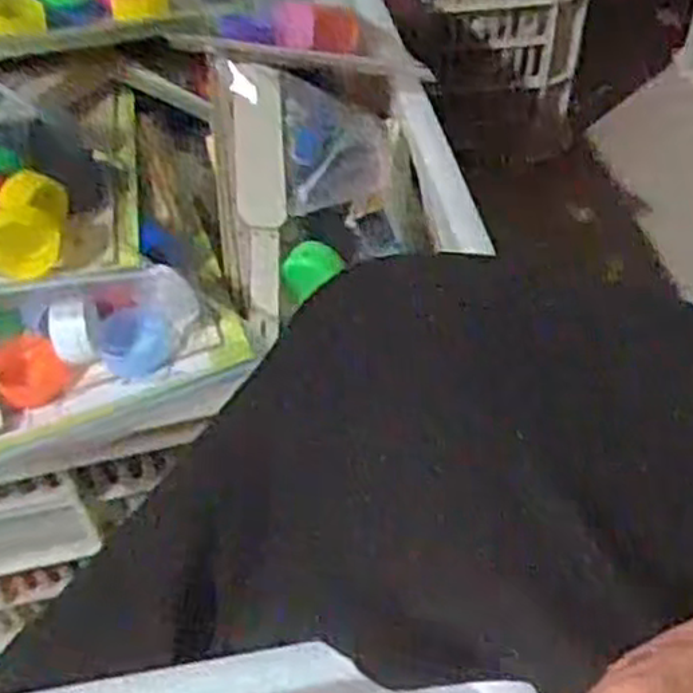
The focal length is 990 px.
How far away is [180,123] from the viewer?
1.921ft

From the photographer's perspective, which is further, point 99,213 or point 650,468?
point 99,213

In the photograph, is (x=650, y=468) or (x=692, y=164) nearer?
(x=650, y=468)

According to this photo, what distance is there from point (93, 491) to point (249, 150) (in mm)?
197

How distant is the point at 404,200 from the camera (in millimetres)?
568

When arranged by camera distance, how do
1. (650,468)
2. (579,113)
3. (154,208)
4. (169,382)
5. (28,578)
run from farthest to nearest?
1. (579,113)
2. (28,578)
3. (154,208)
4. (169,382)
5. (650,468)

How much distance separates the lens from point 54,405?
0.482 m

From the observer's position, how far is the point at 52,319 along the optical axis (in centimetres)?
47.8

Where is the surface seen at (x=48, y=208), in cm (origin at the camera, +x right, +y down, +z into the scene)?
(-14.2, -6.6, 47.9)

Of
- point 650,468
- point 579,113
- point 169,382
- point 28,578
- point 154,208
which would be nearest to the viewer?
point 650,468

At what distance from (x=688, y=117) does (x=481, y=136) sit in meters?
0.249

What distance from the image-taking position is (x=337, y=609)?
37.2cm

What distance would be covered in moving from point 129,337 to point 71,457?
0.213ft

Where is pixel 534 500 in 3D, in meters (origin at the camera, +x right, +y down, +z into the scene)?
(0.068, 0.056, 0.356)

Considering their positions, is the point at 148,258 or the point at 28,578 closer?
the point at 148,258

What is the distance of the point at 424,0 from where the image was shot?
0.866 metres

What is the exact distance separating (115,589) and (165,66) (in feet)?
0.937

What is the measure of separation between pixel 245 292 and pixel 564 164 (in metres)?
0.593

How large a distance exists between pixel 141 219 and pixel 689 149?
0.745 metres

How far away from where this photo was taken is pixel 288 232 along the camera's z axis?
534mm

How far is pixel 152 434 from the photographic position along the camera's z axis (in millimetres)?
483

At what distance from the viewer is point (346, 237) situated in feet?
1.796

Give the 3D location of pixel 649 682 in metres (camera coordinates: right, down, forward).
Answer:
(0.078, 0.086, 0.253)
